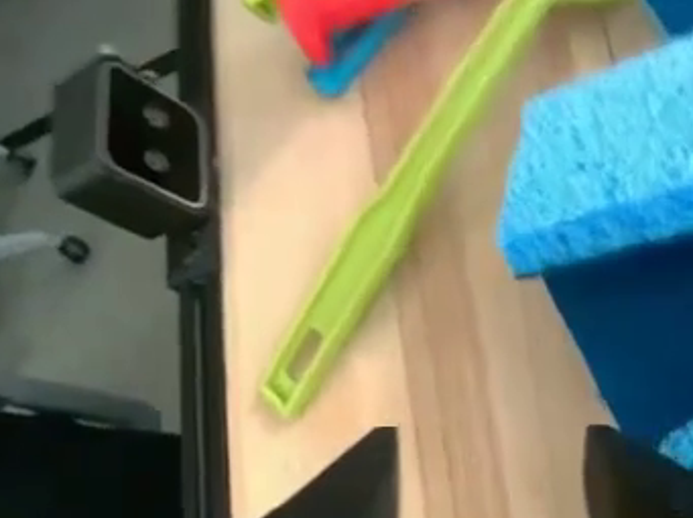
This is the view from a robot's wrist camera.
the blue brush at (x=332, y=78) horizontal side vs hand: left
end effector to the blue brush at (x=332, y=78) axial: 16.2 centimetres
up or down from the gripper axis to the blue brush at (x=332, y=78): up
